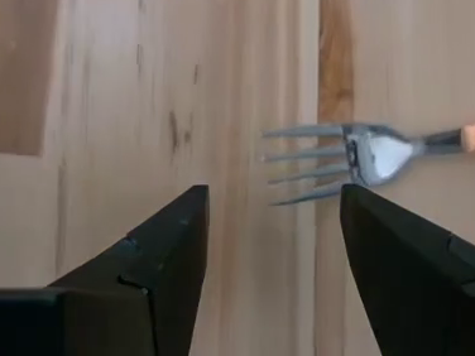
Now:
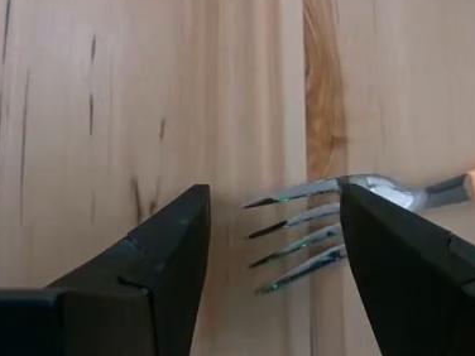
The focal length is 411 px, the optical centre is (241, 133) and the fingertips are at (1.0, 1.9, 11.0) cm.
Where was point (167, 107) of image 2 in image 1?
[200, 57]
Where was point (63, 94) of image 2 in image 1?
[117, 43]
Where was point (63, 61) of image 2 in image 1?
[117, 17]
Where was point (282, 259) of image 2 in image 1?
[293, 183]
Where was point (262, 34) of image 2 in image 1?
[283, 2]
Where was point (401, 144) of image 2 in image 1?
[402, 99]
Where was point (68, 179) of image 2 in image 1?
[121, 110]
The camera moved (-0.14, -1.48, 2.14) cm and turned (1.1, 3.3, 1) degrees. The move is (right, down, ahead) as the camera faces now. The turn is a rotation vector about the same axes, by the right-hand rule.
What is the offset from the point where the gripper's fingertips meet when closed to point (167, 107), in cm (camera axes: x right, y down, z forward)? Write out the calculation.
Match in image 1: (200, 57)
Lens distortion: small
With the camera's turn undone = (200, 57) rotated by (-1.1, -3.3, -1) degrees = (175, 66)
Disparity in y = 66 - 107 = -41 px
Pixels from centre = 66 - 133 = -67 px
Depth = (focal length × move down - pixels from centre × move ahead) / disparity = (411 × (-1.48) - (-67) × 2.14) / (-41) = (-608.28 - (-143.38)) / (-41) = -464.9 / (-41) = 11.3 cm
Right of the camera = (x - centre x) × depth / focal length = (167 - 241) × 11.3 / 411 = -2.0 cm
Down from the camera = (y - centre y) × depth / focal length = (107 - 133) × 11.3 / 411 = -0.7 cm
Offset = (right, down, depth) - fingertips = (-2.0, -0.7, 11.3) - (1.0, 1.9, 11.0) = (-3.0, -2.6, 0.3) cm
Is that point where the fingertips would close? no
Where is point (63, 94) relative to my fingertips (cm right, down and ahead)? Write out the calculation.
Match in image 1: (117, 43)
Lens distortion: small
With the camera's turn undone = (117, 43) rotated by (-1.1, -3.3, -1) degrees = (90, 52)
Disparity in y = 52 - 94 = -42 px
Pixels from centre = 52 - 133 = -81 px
Depth = (focal length × move down - pixels from centre × move ahead) / disparity = (411 × (-1.48) - (-81) × 2.14) / (-42) = (-608.28 - (-173.34)) / (-42) = -434.94 / (-42) = 10.4 cm
Right of the camera = (x - centre x) × depth / focal length = (63 - 241) × 10.4 / 411 = -4.5 cm
Down from the camera = (y - centre y) × depth / focal length = (94 - 133) × 10.4 / 411 = -1.0 cm
Offset = (right, down, depth) - fingertips = (-4.5, -1.0, 10.4) - (1.0, 1.9, 11.0) = (-5.5, -2.9, -0.6) cm
Is that point where the fingertips would close? no
